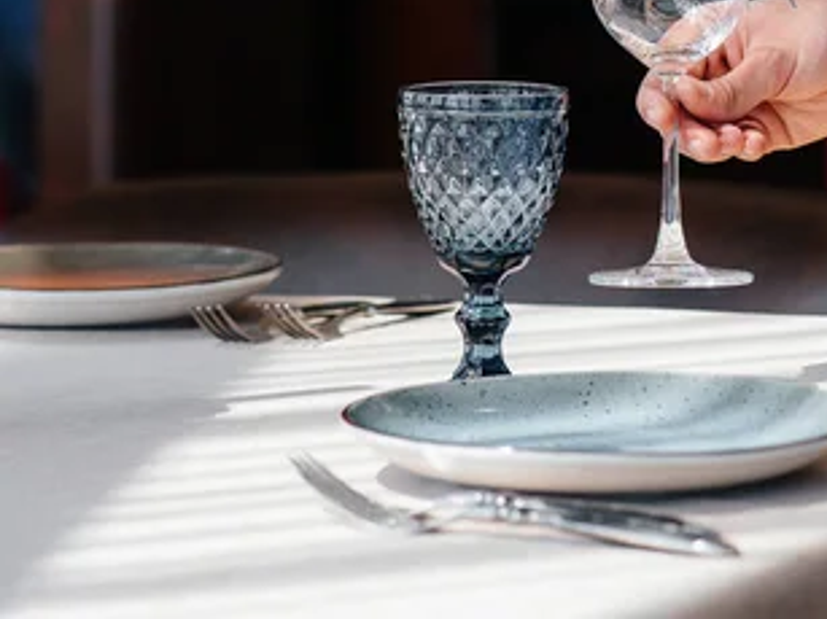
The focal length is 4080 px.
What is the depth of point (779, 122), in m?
2.45
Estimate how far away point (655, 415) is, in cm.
191.8
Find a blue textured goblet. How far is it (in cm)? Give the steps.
Position in the image: (483, 192)
Edge pixels: (483, 82), (483, 375)
Size in pixels = 375 − 82 = 293 px
Physical size ≈ 14.9 cm
Depth = focal length × physical size / size in pixels = 4080 × 14.9 / 293 = 207.5 cm
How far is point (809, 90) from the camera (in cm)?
244.6
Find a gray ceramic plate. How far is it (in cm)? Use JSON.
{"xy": [607, 431], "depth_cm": 189.8}
